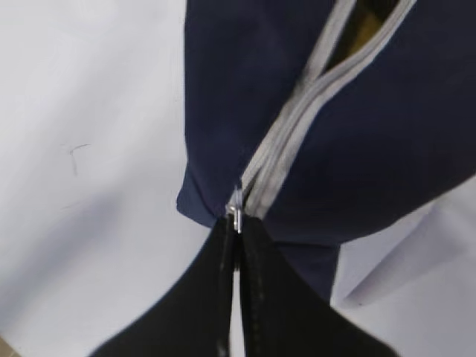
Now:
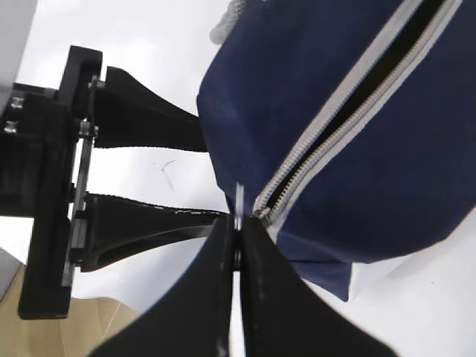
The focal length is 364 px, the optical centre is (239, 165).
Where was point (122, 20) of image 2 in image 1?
[72, 9]
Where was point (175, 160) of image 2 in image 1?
[88, 144]
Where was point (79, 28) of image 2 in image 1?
[23, 10]
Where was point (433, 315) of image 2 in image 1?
hidden
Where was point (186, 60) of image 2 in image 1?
[129, 51]
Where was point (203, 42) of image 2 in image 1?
[151, 38]
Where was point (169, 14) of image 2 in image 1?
[123, 11]
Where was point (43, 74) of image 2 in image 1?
out of view
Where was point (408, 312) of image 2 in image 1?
hidden
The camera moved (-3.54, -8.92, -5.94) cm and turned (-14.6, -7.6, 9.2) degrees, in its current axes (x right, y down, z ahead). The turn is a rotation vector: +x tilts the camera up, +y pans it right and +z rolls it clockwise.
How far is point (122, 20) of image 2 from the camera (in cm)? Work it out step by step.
Match in image 1: (72, 9)
Lens distortion: small
Without the rotation = (72, 9) rotated by (14.6, 7.6, -9.2) degrees = (76, -73)
Parallax in y = -73 - 20 = -93 px
Pixels from centre = -73 - 165 = -238 px
Depth = (focal length * move down - pixels from centre * move ahead) / parallax = (364 * (-8.92) - (-238) * (-5.94)) / (-93) = (-3246.88 - 1413.72) / (-93) = -4660.6 / (-93) = 50.1 cm
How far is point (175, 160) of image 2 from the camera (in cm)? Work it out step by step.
Match in image 1: (88, 144)
Lens distortion: small
Without the rotation = (88, 144) rotated by (14.6, 7.6, -9.2) degrees = (128, 72)
Parallax in y = 72 - 160 = -88 px
Pixels from centre = 72 - 165 = -93 px
Depth = (focal length * move down - pixels from centre * move ahead) / parallax = (364 * (-8.92) - (-93) * (-5.94)) / (-88) = (-3246.88 - 552.42) / (-88) = -3799.3 / (-88) = 43.2 cm
